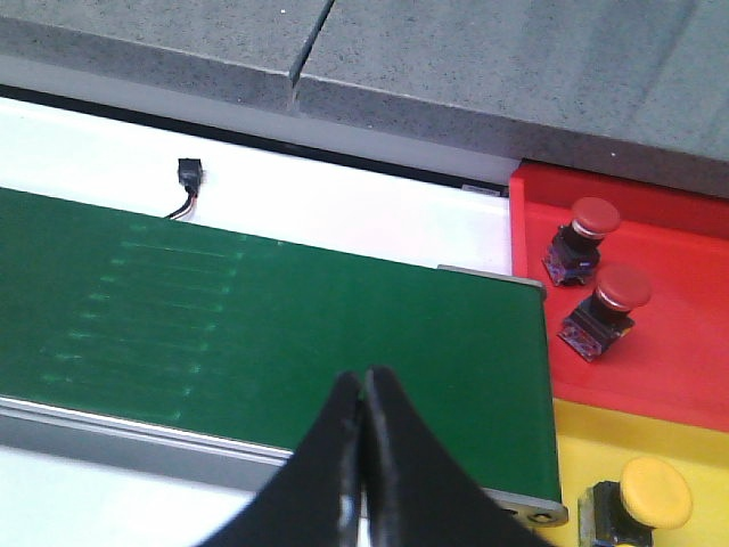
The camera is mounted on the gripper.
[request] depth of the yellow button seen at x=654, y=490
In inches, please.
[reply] 11.8 inches.
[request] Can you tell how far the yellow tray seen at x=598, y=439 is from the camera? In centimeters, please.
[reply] 39.1 centimeters.
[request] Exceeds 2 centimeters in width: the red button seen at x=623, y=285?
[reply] Yes.
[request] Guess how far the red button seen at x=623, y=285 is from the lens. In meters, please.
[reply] 0.391 meters.
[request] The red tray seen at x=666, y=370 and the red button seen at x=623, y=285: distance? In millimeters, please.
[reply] 99 millimeters.
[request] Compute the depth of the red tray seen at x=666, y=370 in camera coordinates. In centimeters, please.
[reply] 43.7 centimeters.
